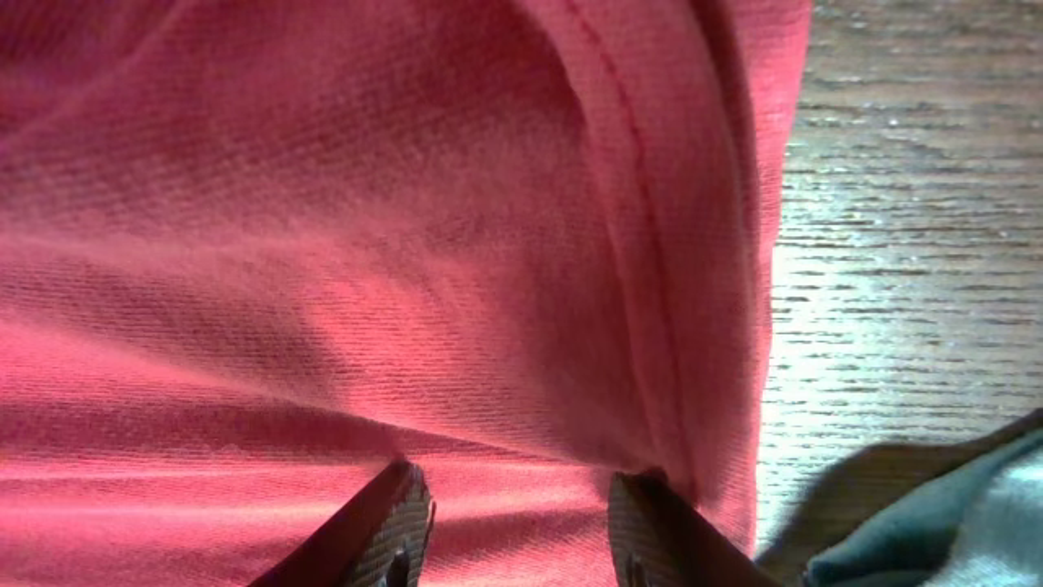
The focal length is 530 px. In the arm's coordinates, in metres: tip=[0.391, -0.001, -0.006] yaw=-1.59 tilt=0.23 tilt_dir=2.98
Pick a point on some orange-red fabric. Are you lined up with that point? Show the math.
Orange-red fabric: at (388, 219)
Where the gripper would land: (516, 473)
Gap right in the picture ≈ -0.015 m
Gap up in the picture ≈ 0.053 m
Picture right, in the arm's axes = (cos(yaw), sin(yaw)) = (cos(-1.59), sin(-1.59)) = (-0.019, -1.000)
Picture up, in the arm's axes = (-sin(yaw), cos(yaw)) = (1.000, -0.019)
Move = gap right × picture right + gap up × picture up = -0.015 × (-0.019, -1.000) + 0.053 × (1.000, -0.019) = (0.053, 0.014) m
New position = tip + move = (0.391, -0.001) + (0.053, 0.014) = (0.444, 0.013) m
Length of the move = √(0.053² + 0.014²) = 0.055 m
Lined up (within 0.02 m)? 0.055 ≥ 0.02, so no
